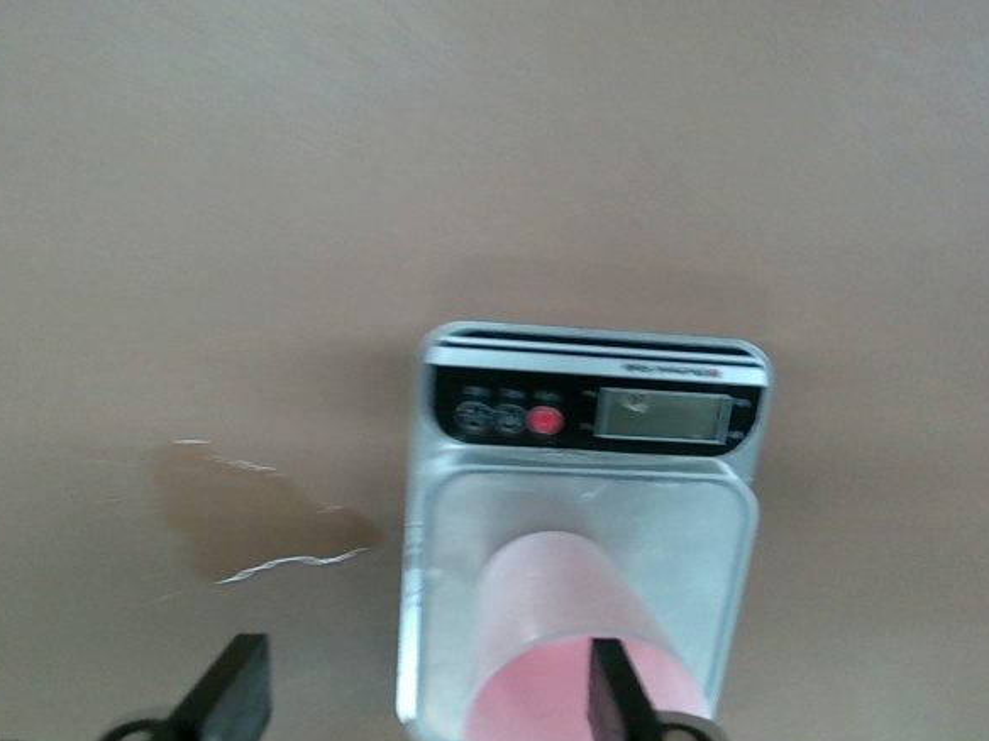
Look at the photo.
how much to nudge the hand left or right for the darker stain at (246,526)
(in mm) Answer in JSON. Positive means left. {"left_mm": 93}
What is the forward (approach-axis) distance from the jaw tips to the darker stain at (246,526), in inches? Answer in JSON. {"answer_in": 5.4}
